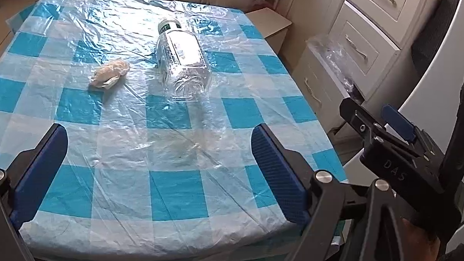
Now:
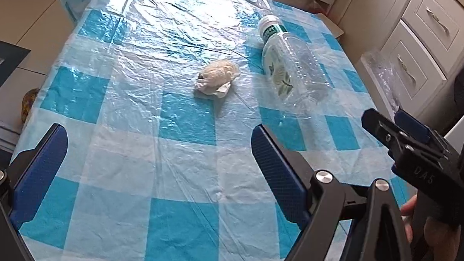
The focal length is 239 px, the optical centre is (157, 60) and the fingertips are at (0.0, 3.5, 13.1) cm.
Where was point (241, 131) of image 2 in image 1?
[124, 113]
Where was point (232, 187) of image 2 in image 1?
[108, 156]
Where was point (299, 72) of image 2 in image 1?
[172, 60]
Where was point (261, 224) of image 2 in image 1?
[132, 188]
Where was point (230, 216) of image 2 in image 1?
[104, 179]
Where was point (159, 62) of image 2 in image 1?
[65, 67]
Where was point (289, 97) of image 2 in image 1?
[168, 83]
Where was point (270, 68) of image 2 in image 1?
[159, 61]
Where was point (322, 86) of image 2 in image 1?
[200, 70]
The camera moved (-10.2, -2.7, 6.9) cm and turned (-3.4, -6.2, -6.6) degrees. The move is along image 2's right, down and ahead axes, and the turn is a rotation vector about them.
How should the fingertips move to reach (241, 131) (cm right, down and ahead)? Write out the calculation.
Same point in image 1: (124, 113)
Lens distortion: too large to triangulate
Depth by eye ≈ 22.5 cm
Right of the camera ≈ 8.5 cm
Down from the camera ≈ 7.2 cm
Offset = (right, down, depth) − fingertips = (8.5, 7.2, 22.5) − (0.0, 3.5, 13.1) = (8.5, 3.7, 9.4) cm
Between the fingers? no
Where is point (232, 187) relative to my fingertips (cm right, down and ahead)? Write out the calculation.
Same point in image 1: (108, 156)
Lens distortion: too large to triangulate
Depth by eye ≈ 17.7 cm
Right of the camera ≈ 6.4 cm
Down from the camera ≈ 10.9 cm
Offset = (right, down, depth) − fingertips = (6.4, 10.9, 17.7) − (0.0, 3.5, 13.1) = (6.4, 7.4, 4.6) cm
Between the fingers? no
